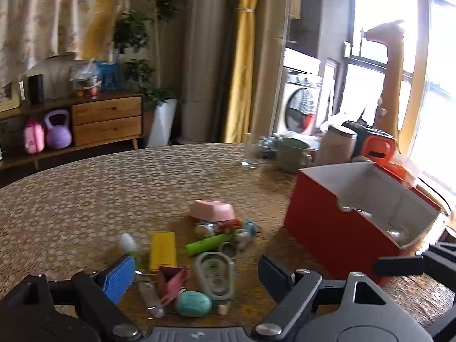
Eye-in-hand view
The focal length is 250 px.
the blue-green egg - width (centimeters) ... 4.1
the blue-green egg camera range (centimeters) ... 24.6
